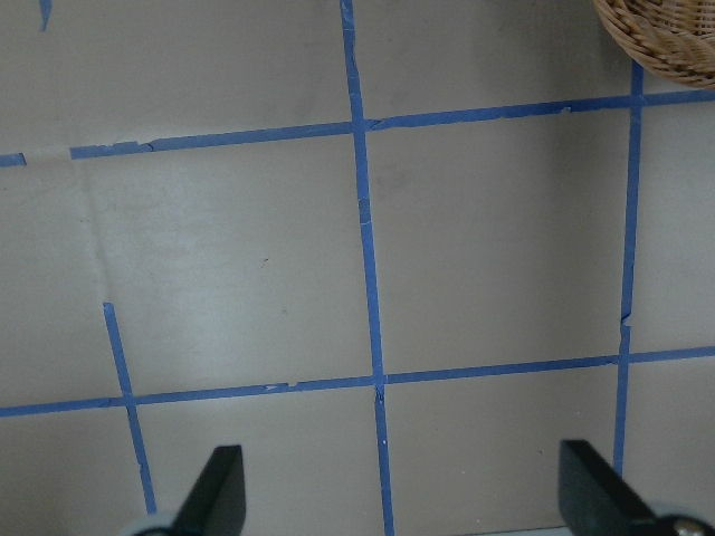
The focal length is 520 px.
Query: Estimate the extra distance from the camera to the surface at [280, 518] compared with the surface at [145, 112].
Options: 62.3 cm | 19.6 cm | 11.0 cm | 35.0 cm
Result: 11.0 cm
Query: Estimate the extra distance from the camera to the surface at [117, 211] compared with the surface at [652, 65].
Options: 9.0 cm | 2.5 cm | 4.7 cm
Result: 9.0 cm
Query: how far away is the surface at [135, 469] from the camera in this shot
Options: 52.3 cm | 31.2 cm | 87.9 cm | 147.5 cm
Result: 52.3 cm
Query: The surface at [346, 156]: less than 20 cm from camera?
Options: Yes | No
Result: No
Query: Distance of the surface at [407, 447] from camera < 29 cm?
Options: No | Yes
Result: No
